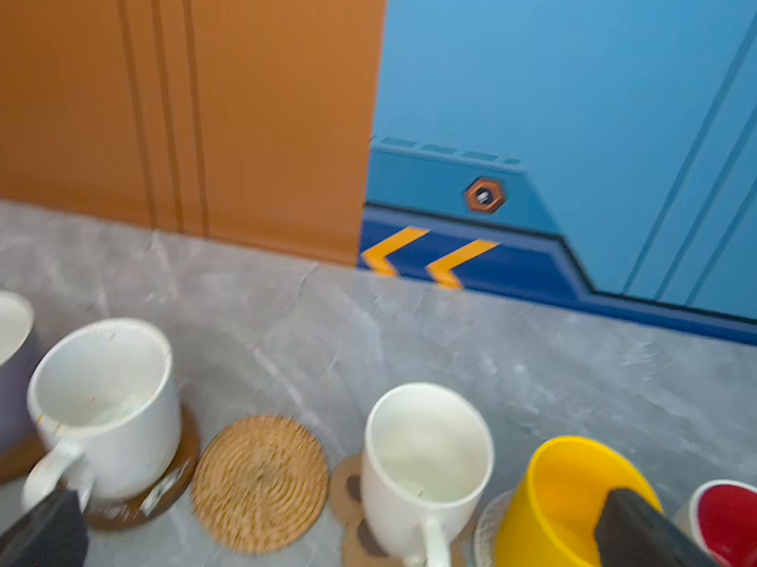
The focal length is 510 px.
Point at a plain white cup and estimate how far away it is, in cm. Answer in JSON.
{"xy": [428, 460], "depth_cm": 36.8}
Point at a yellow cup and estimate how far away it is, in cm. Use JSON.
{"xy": [548, 557], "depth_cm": 29.6}
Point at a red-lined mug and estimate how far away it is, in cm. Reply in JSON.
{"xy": [738, 523], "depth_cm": 35.2}
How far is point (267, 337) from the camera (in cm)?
52.6
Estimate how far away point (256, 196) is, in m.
0.627
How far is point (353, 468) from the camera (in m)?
0.418
